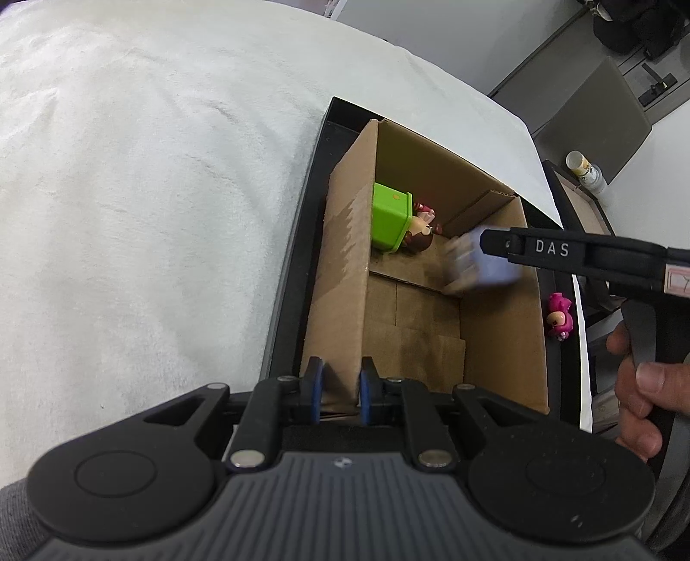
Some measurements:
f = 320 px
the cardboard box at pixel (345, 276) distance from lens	16.8 cm
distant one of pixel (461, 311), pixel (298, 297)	Pixel (461, 311)
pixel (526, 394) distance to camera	19.3 cm
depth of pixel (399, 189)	26.6 cm
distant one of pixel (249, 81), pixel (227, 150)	Pixel (249, 81)
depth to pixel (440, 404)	9.2 cm
